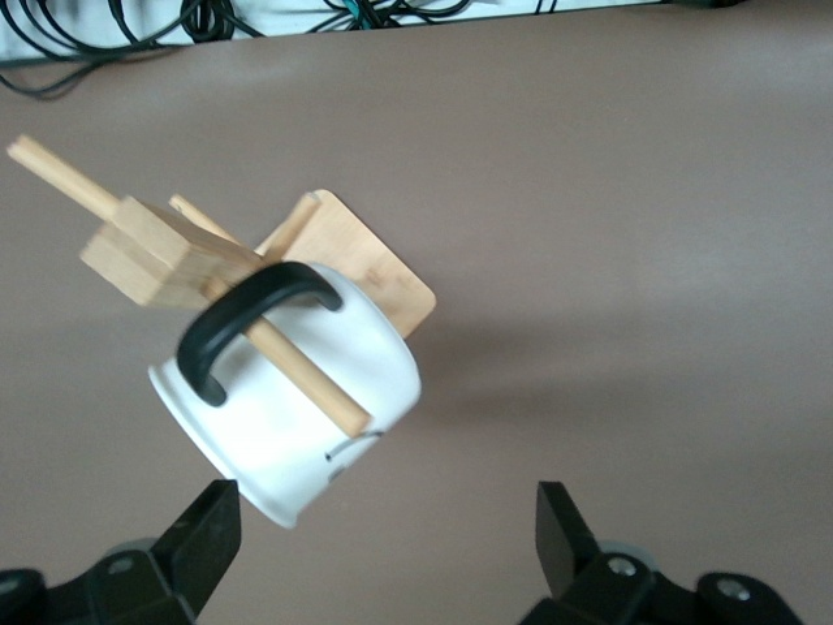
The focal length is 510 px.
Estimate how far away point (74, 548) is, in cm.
49.0
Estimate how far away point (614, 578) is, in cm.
10.1
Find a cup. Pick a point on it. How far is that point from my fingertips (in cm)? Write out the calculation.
Where the fingertips would meet: pixel (389, 508), depth ≈ 16.4 cm
Cup: pixel (250, 419), depth ≈ 19.9 cm
Forward = object depth - fingertip depth = 19.9 - 16.4 = 3.5 cm
Right of the fingertips ≈ -5.7 cm
Down from the fingertips ≈ -2.2 cm
Distance = √(forward² + right² + down²) = √(3.5² + (-5.7)² + (-2.2)²) = 7.0 cm
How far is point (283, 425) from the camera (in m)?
0.200
